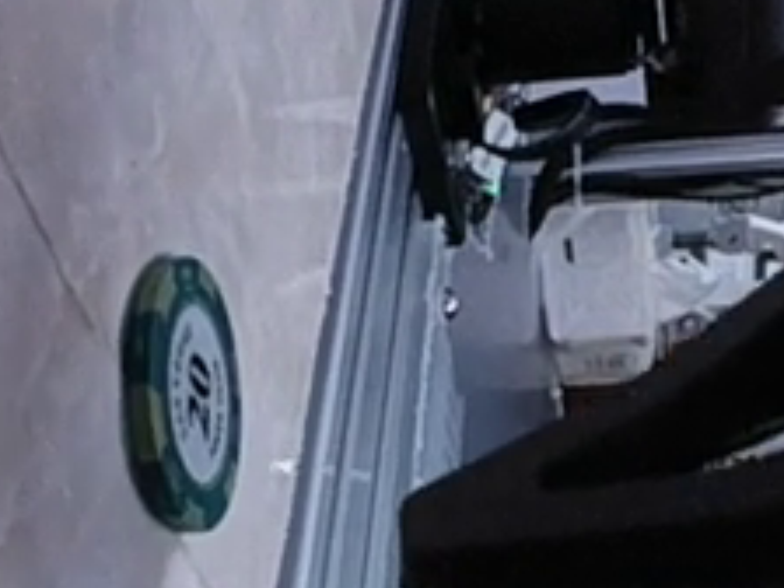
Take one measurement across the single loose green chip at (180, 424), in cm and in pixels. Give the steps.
Physical span ≈ 3.9 cm
Edge pixels: (180, 257), (180, 533)
Span in pixels = 533 - 257 = 276 px
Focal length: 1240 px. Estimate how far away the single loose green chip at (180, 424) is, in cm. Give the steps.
Distance = focal length * physical span / span in pixels = 1240 * 3.9 / 276 = 17.5 cm
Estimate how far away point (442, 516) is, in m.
0.123
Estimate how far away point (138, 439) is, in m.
0.158
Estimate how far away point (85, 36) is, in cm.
15.0
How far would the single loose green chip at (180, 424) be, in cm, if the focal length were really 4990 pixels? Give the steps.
Distance = focal length * physical span / span in pixels = 4990 * 3.9 / 276 = 70.5 cm
